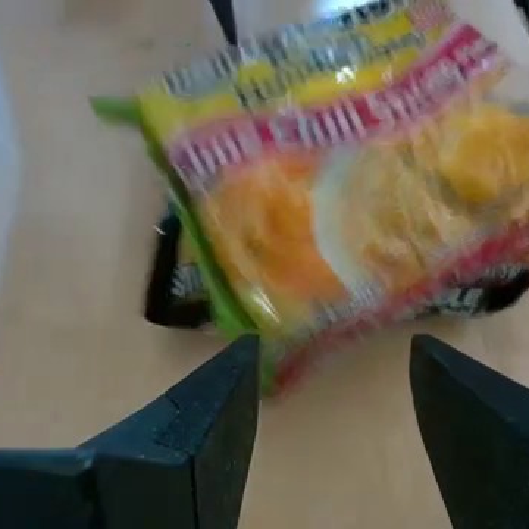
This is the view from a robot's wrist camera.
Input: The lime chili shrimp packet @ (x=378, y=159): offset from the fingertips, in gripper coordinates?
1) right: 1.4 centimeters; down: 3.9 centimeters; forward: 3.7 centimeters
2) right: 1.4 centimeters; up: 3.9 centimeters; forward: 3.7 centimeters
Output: 2) right: 1.4 centimeters; up: 3.9 centimeters; forward: 3.7 centimeters
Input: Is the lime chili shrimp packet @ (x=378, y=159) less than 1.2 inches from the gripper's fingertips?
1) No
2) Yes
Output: 1) No
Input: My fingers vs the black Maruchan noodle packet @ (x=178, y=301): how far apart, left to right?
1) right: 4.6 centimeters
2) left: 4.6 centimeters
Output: 2) left: 4.6 centimeters
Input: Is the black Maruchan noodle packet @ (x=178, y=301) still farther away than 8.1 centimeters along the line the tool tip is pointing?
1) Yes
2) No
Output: 2) No
